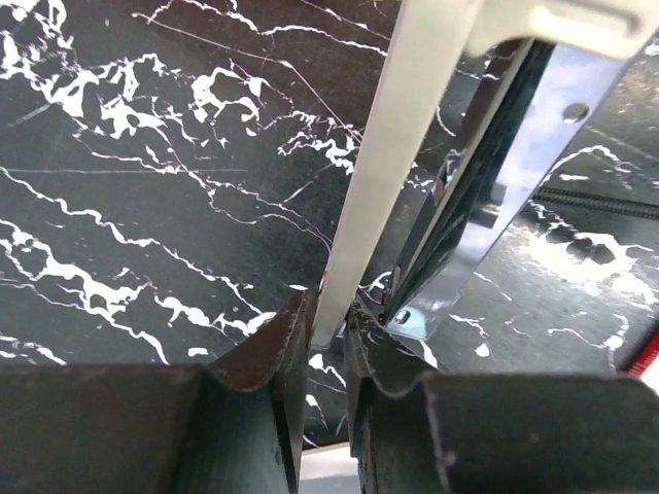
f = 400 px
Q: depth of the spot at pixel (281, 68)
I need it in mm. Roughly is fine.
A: 207 mm
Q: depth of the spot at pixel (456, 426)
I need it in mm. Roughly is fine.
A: 35 mm
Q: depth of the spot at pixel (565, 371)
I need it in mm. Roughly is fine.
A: 187 mm
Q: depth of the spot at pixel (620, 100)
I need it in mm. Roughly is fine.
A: 178 mm
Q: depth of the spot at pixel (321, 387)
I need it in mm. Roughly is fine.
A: 209 mm
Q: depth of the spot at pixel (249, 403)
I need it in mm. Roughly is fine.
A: 49 mm
